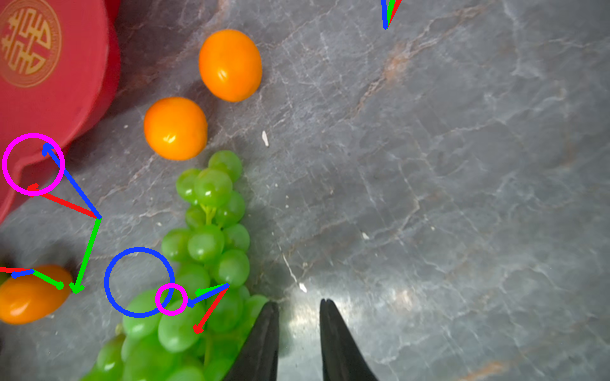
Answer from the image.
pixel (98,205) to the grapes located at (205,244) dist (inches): 4.2
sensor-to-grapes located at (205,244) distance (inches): 4.2
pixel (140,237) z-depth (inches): 5.8
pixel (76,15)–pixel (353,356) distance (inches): 9.6
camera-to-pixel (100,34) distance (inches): 3.5
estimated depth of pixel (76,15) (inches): 5.7
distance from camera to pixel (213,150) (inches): 5.4
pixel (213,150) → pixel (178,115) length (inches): 1.2
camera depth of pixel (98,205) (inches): 5.9
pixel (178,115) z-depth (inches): 4.4
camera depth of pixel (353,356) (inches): 2.5
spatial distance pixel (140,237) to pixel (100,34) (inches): 4.4
